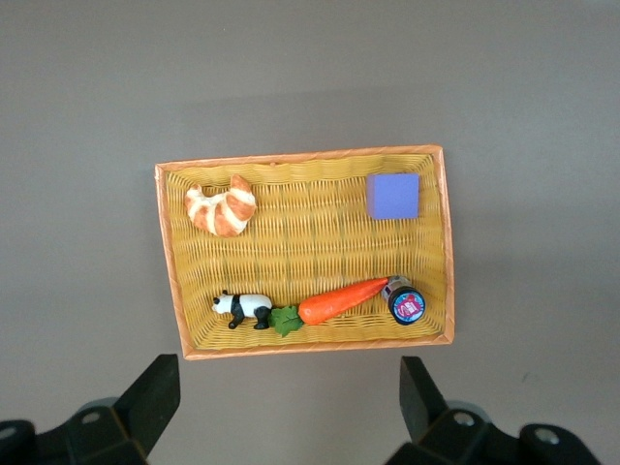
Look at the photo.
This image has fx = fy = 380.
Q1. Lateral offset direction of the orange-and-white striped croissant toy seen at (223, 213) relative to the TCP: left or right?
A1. left

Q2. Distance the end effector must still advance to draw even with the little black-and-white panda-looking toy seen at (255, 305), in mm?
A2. 393mm

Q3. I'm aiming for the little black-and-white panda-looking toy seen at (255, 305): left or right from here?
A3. left

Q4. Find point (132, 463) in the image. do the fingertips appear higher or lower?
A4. higher

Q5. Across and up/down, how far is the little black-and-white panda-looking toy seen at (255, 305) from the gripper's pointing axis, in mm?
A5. left: 77mm, down: 76mm

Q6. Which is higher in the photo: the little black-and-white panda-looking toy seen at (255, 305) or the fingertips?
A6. the little black-and-white panda-looking toy seen at (255, 305)

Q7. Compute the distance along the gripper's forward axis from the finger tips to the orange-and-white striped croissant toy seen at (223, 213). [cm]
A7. 37.1cm

